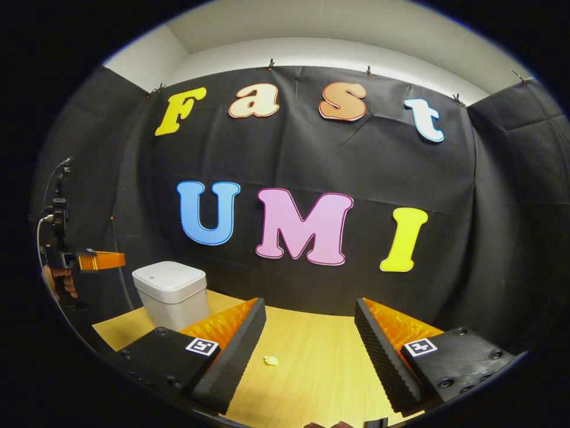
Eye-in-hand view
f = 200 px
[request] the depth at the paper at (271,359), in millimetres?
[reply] 428 mm.
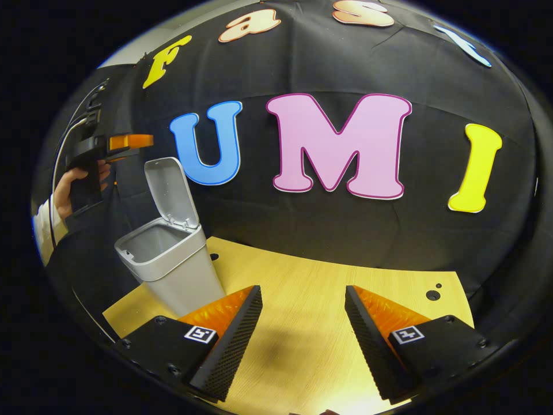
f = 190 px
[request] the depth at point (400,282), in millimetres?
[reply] 463 mm.
